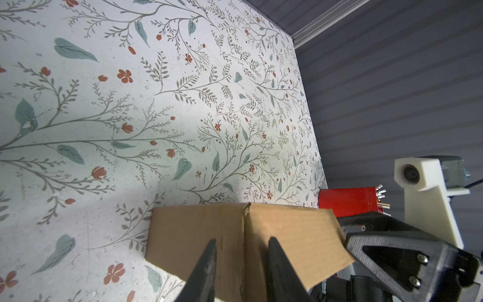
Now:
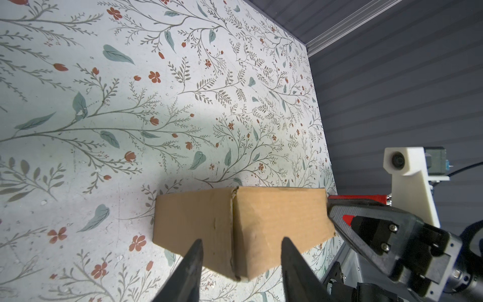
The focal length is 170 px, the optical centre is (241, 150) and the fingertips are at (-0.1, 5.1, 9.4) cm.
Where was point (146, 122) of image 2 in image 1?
[116, 130]
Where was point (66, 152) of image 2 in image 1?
[10, 176]
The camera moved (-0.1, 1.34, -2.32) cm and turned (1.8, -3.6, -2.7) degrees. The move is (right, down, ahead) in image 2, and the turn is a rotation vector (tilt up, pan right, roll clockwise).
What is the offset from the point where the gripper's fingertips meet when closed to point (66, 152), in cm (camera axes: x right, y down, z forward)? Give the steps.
Same point in image 1: (10, 176)
Lens distortion: small
With the camera's turn undone = (10, 176) rotated by (-1.8, 3.6, 2.7) degrees = (36, 169)
Shift in x = 36 - 66 = -30 px
Pixels from centre = 36 - 241 = -205 px
Depth = (focal length * move right - pixels from centre * move ahead) / shift = (170 * (-0.1) - (-205) * (-2.32)) / (-30) = (-17 - 475.6) / (-30) = -492.6 / (-30) = 16.4 cm
Right of the camera = (x - centre x) * depth / focal length = (66 - 241) * 16.4 / 170 = -16.9 cm
Down from the camera = (y - centre y) * depth / focal length = (152 - 150) * 16.4 / 170 = 0.2 cm
From the fingertips = (right, down, depth) - fingertips = (-16.9, 0.2, 16.4) - (-0.1, 5.1, 9.4) = (-16.8, -4.9, 7.0) cm
Between the fingers? no
